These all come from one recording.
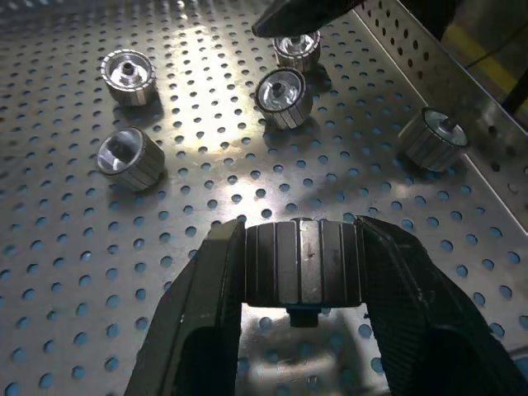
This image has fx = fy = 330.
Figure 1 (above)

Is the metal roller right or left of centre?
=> Right
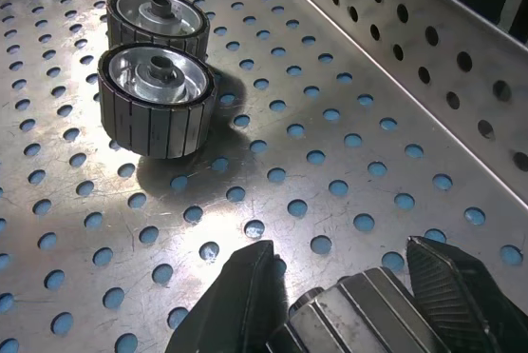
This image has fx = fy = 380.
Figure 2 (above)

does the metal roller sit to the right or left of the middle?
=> Left
